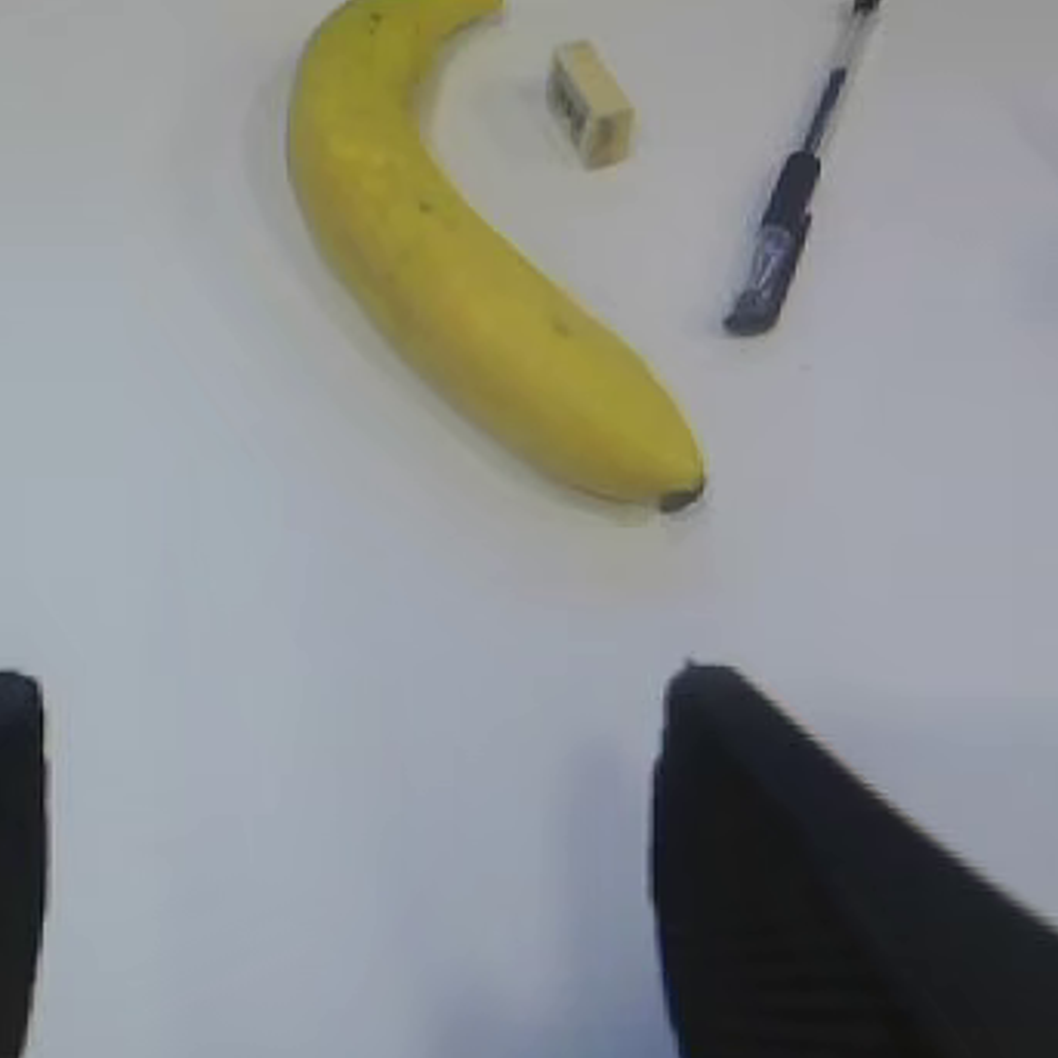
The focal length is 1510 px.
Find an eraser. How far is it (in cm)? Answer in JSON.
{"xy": [590, 106], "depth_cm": 44.0}
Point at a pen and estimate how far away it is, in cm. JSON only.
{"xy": [785, 226], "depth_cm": 43.0}
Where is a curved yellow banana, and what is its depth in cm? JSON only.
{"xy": [482, 322], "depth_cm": 37.7}
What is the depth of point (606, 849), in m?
0.337
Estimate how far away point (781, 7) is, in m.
0.496
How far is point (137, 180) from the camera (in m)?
0.457
